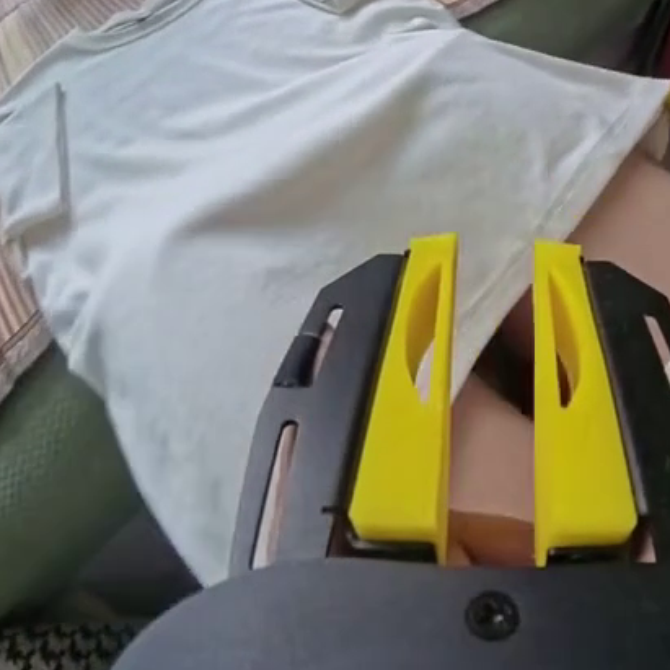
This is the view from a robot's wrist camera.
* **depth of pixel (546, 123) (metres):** 0.244
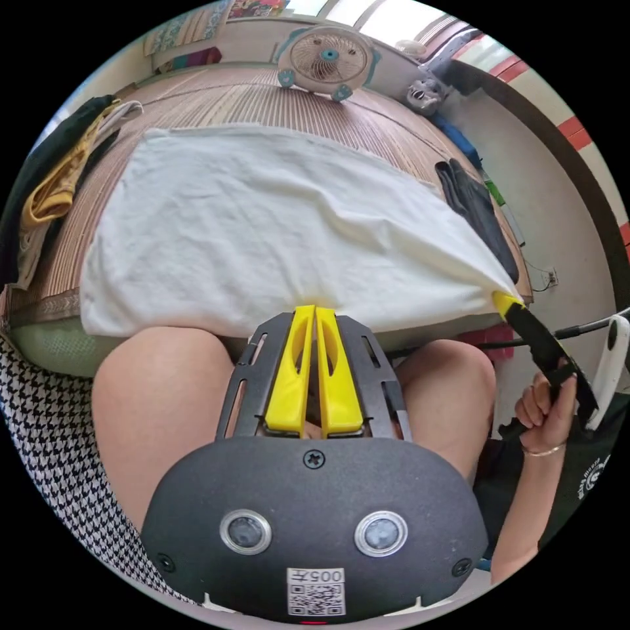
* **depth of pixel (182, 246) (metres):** 0.159
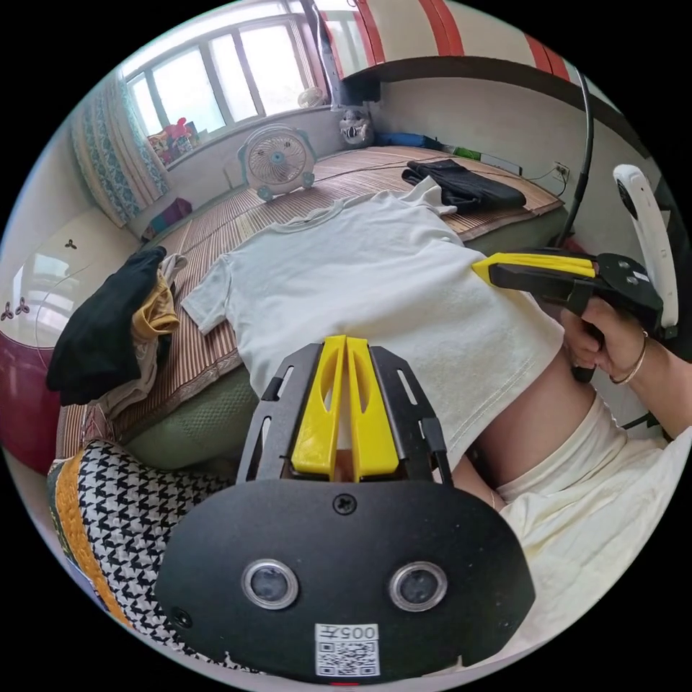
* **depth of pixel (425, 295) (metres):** 0.199
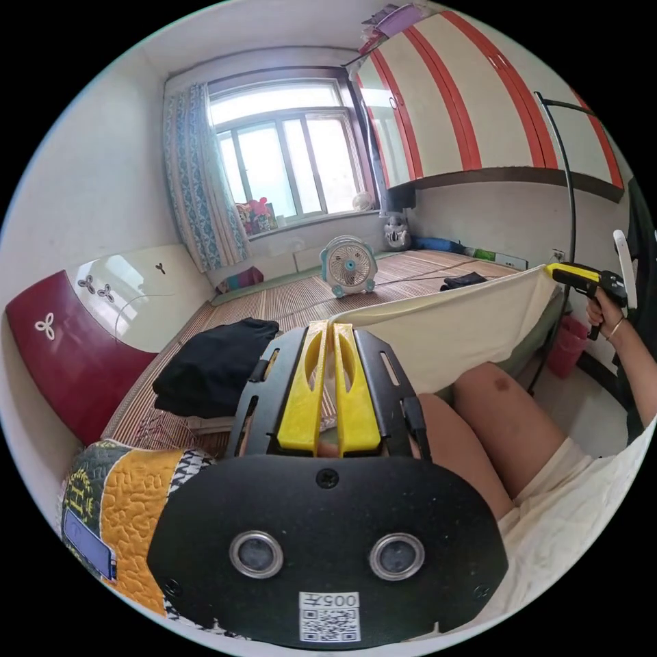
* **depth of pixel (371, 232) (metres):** 1.921
